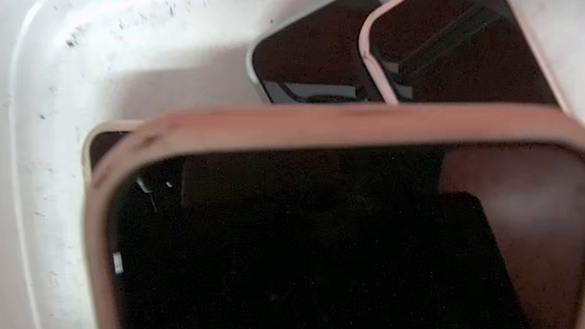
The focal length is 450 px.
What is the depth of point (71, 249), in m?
0.25
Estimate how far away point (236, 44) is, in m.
0.23
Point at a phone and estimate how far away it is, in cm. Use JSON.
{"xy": [303, 63], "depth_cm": 21.6}
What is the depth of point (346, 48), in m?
0.22
